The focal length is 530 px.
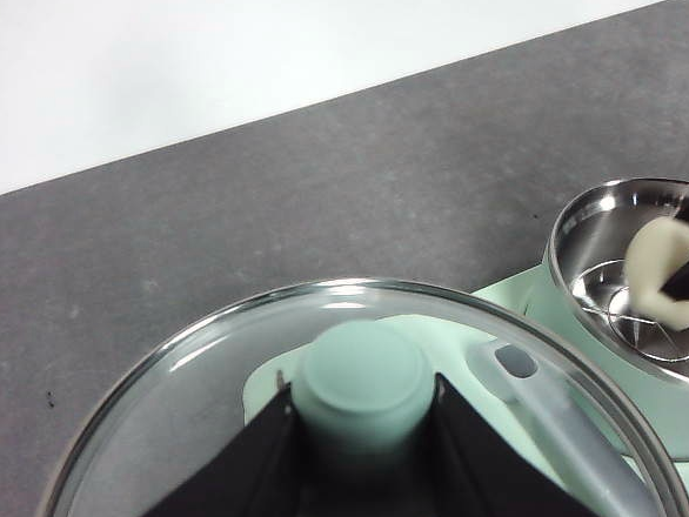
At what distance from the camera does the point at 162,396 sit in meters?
0.16

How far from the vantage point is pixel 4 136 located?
53.8cm

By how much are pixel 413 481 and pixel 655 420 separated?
0.24 m

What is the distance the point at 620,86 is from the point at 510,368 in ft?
2.09

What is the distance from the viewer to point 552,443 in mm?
154

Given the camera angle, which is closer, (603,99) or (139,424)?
(139,424)

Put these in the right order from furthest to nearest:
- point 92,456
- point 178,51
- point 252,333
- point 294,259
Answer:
point 178,51 > point 294,259 > point 252,333 > point 92,456

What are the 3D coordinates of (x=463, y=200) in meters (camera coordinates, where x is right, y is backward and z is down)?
(0.123, -0.548, -0.060)

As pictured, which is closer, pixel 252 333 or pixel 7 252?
pixel 252 333

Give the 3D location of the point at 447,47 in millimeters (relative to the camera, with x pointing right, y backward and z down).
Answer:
(135, -705, -278)

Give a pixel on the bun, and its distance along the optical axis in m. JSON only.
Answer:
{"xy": [659, 274], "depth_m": 0.249}

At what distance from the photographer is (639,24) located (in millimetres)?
773

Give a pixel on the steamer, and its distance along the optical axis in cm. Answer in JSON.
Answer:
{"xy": [591, 236], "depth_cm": 34.1}

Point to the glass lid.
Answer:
[158, 455]

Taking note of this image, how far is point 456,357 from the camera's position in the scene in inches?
6.66

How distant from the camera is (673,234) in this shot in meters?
0.25

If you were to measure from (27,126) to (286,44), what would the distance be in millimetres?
276

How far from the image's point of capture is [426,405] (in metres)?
0.10

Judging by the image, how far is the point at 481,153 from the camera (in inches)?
23.48

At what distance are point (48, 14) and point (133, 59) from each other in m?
0.08
